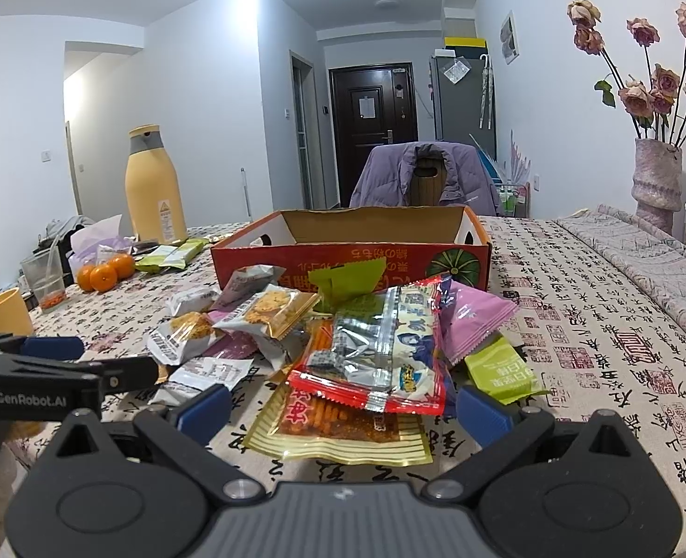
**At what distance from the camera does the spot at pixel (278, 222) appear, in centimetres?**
~59.9 cm

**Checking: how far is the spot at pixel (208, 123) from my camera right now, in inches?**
~110.6 in

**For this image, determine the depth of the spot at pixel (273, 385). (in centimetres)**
~27.0 cm

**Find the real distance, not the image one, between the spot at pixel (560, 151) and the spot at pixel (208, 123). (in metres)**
~2.822 m

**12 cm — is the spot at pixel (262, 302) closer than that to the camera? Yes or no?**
no

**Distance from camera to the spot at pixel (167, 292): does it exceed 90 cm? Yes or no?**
no

